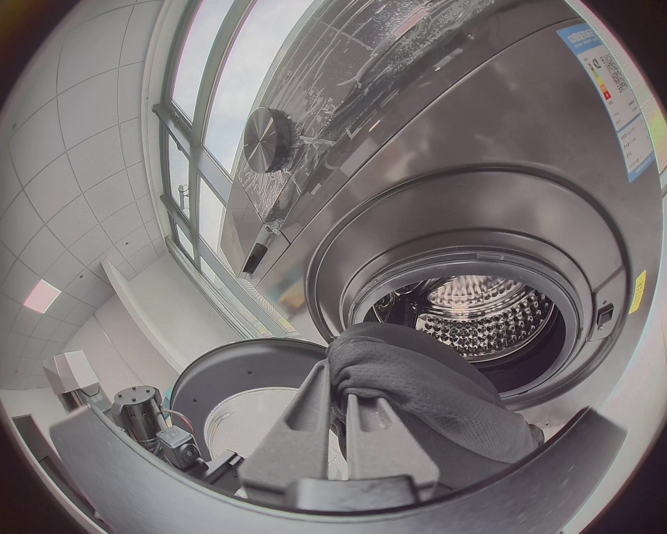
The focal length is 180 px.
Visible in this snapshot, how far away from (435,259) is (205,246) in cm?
287.2

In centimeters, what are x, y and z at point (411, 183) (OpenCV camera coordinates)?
(5.5, -5.9, 11.5)

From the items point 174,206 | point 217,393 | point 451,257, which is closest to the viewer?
point 451,257

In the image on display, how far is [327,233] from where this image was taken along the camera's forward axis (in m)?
0.178

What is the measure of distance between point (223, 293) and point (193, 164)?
2.496m

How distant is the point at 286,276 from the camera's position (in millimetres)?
266

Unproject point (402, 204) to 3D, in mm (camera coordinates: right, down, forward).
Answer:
(52, -48, 129)

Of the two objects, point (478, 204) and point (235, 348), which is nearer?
point (478, 204)

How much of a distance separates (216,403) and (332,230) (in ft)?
1.162

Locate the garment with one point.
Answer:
(431, 404)

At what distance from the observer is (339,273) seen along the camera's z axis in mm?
216

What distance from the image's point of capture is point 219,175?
1.162 m

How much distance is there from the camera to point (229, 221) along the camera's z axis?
265mm

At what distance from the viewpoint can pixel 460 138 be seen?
3.16 inches

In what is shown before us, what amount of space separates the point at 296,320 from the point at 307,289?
0.123m

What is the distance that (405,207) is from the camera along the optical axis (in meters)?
0.130

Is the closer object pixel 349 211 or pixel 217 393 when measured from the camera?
pixel 349 211

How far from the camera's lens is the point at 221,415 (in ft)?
0.763
